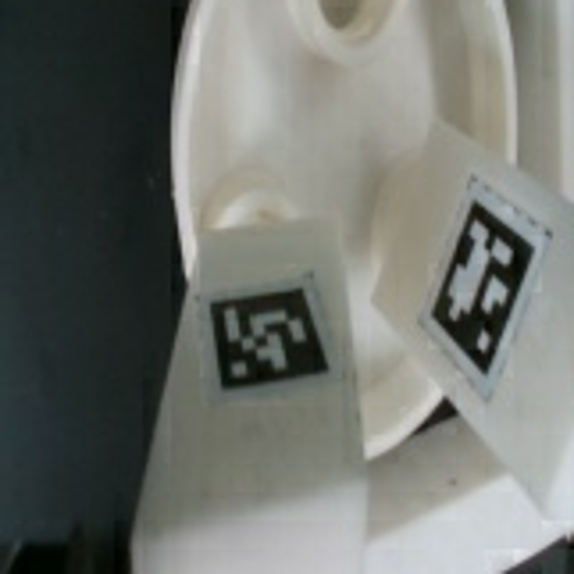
the spot at pixel (525, 351) range from camera (meters) ... 0.125
camera proximity the spot at pixel (30, 294) vs the spot at pixel (344, 283) ... spot at pixel (344, 283)
camera range to the spot at pixel (547, 162) (meters) ... 0.178
the spot at pixel (130, 123) depth value (meters) ... 0.173
distance camera to the spot at pixel (1, 233) (meters) ... 0.169
distance camera to the spot at pixel (172, 30) (meters) ... 0.172
Distance (the spot at pixel (525, 351), the spot at pixel (172, 30)) (meters) ... 0.112
distance between the spot at pixel (30, 294) and the spot at pixel (344, 283) (meters) ... 0.105
